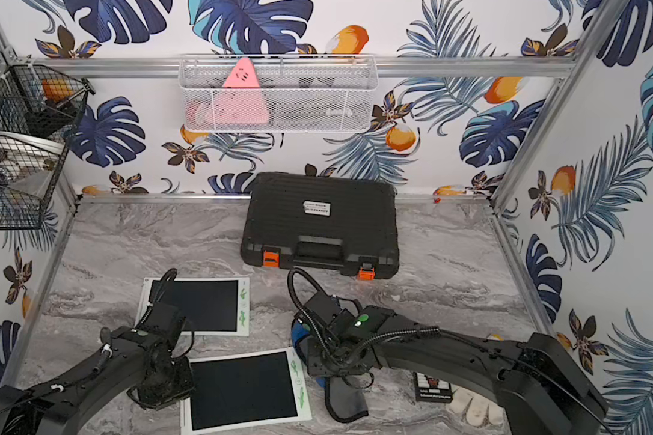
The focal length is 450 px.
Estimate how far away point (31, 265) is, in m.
1.092
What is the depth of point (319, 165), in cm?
120.7
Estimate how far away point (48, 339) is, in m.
0.981
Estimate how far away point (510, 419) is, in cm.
47.3
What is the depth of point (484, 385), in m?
0.498
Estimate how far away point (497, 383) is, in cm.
48.0
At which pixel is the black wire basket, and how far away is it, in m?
(2, 163), 0.849 m
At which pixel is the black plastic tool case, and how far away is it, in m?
(307, 221), 1.109 m
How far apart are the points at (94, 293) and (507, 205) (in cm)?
111.5
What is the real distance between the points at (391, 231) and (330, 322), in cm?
47.0
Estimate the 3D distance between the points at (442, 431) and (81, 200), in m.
1.065
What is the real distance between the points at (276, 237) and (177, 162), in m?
0.366
